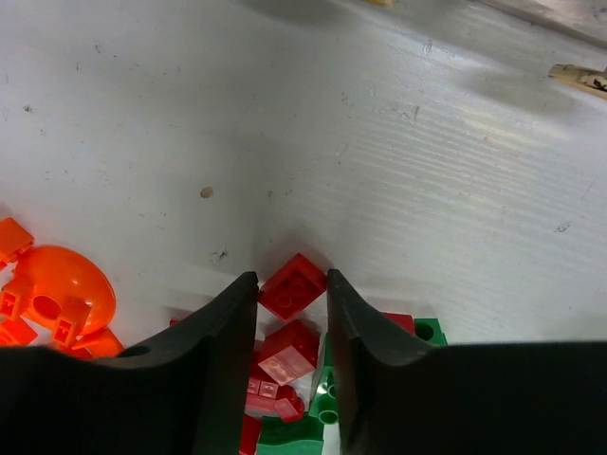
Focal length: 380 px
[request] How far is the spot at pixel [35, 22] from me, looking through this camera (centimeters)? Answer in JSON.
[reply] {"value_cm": 12.1}
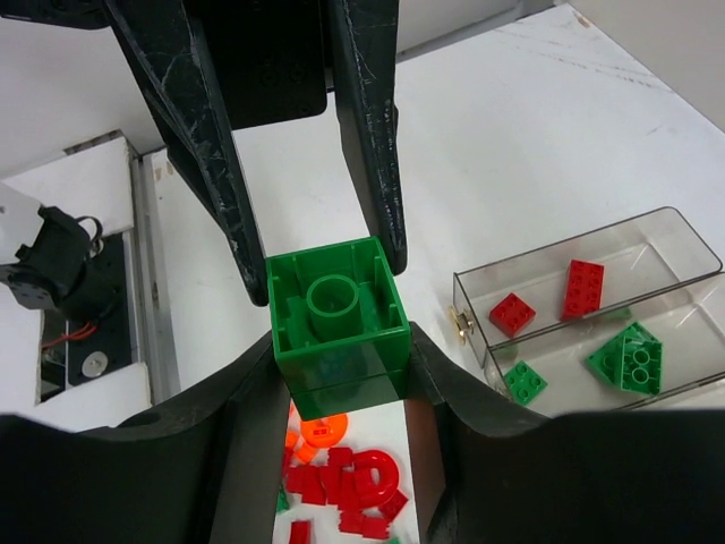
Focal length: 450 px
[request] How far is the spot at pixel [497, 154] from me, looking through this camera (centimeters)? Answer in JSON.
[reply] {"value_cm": 56.8}
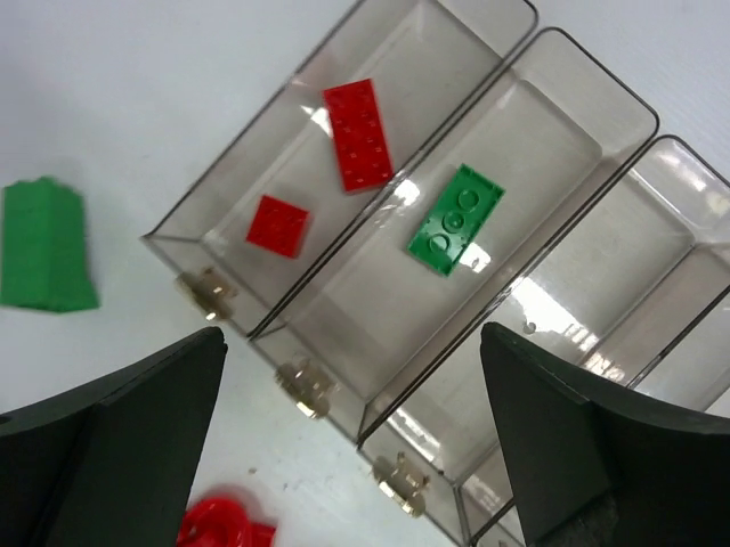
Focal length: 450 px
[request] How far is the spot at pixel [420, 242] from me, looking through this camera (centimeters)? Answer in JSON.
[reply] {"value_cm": 27.7}
